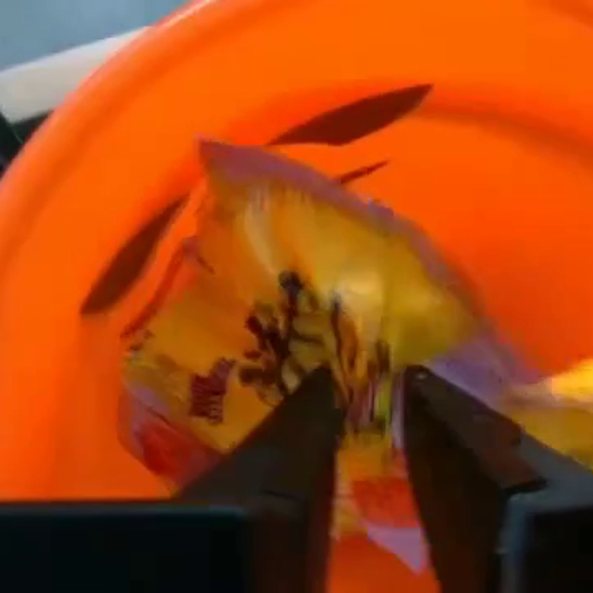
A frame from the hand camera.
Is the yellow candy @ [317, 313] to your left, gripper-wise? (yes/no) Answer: yes
